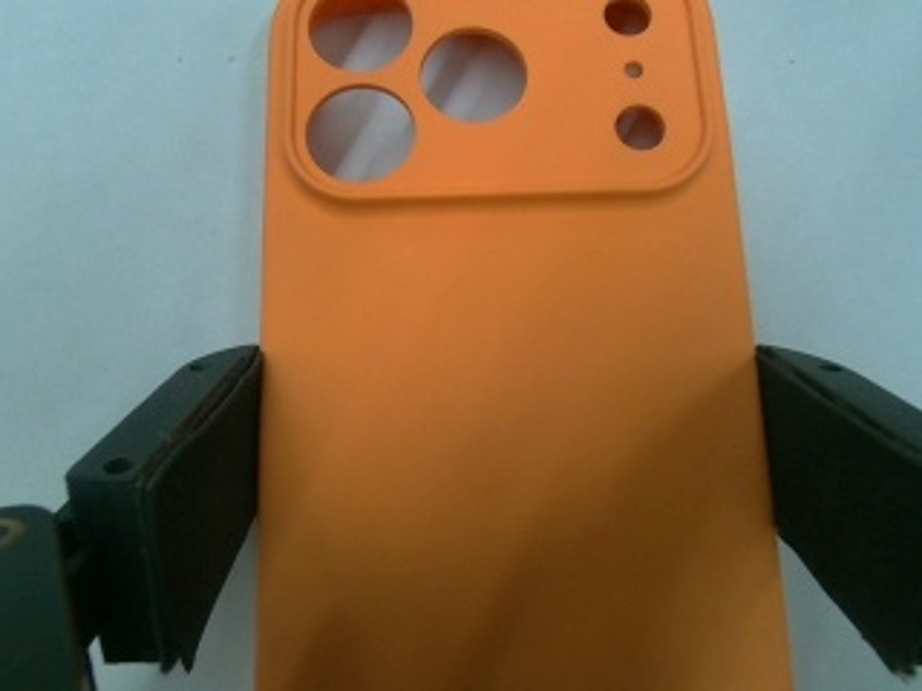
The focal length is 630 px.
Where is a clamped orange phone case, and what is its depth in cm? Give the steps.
Pixel: (520, 542)
Edge pixels: (263, 345), (750, 345)
Apparent size = 750 - 263 = 487 px
Actual size ≈ 6.6 cm
Distance from the camera = focal length × actual size / apparent size = 630 × 6.6 / 487 = 8.5 cm
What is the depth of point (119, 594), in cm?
6.1
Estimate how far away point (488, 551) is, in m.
0.078
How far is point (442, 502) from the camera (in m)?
0.080
